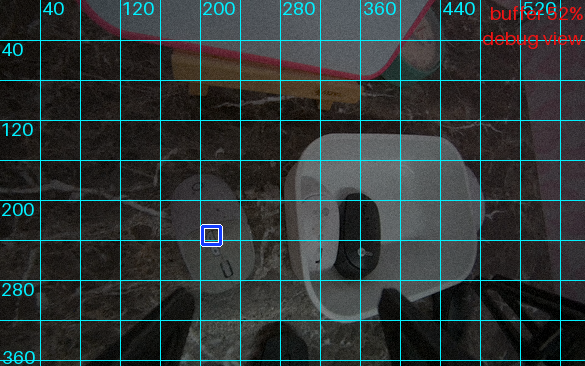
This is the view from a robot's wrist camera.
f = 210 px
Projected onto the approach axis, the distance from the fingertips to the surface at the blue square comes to 3 in.
